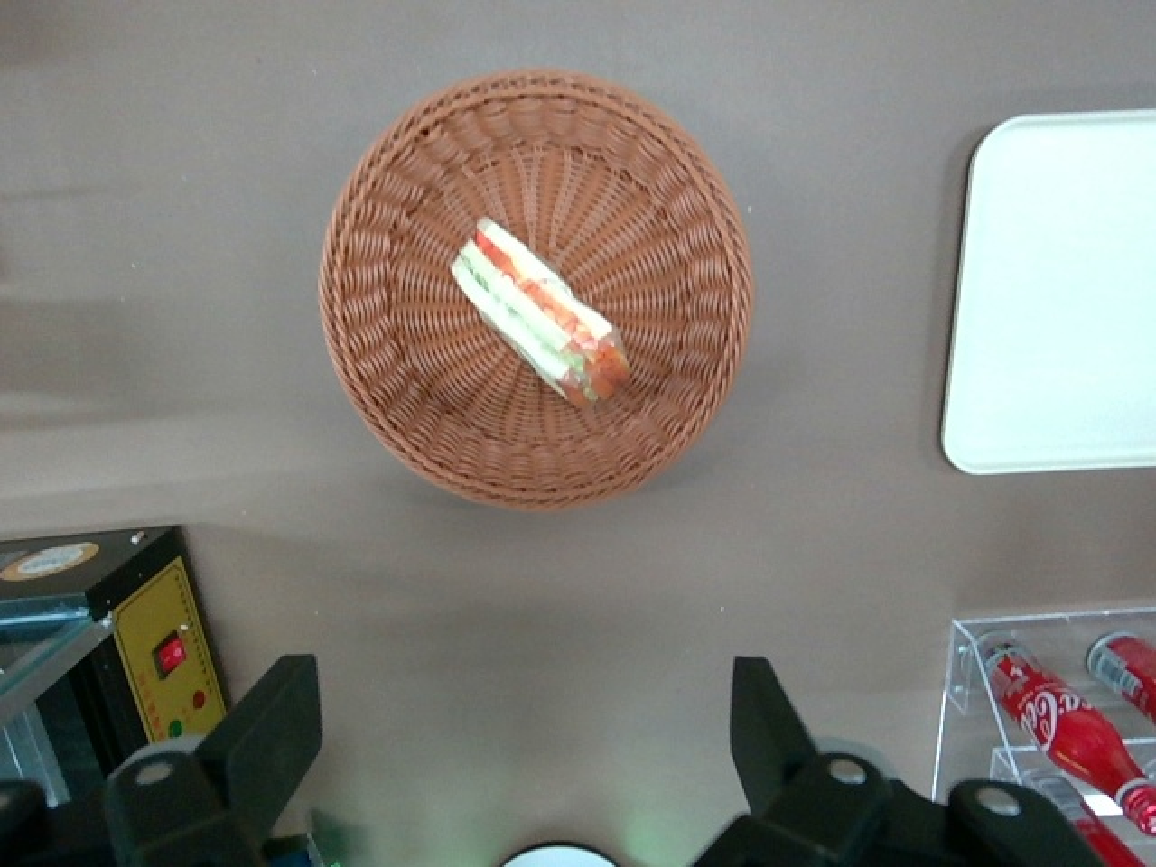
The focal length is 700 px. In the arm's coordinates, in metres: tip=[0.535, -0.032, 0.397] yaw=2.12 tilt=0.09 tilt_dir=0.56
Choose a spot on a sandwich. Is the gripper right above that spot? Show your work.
Sandwich: pixel (537, 309)
Going straight down, the gripper lands at: (563, 381)
Gap right in the picture ~ -0.014 m
Gap up in the picture ~ 0.062 m
Picture right, in the arm's axes = (cos(yaw), sin(yaw)) = (cos(2.12), sin(2.12)) = (-0.522, 0.853)
Picture up, in the arm's axes = (-sin(yaw), cos(yaw)) = (-0.853, -0.522)
Move = gap right * picture right + gap up * picture up = -0.014 * (-0.522, 0.853) + 0.062 * (-0.853, -0.522) = (-0.046, -0.044) m
New position = tip + move = (0.535, -0.032) + (-0.046, -0.044) = (0.489, -0.076) m
Distance to move = sqrt((-0.046)**2 + (-0.044)**2) = 0.064 m
Lined up (within 0.02 m)? 0.064 >= 0.02, so no
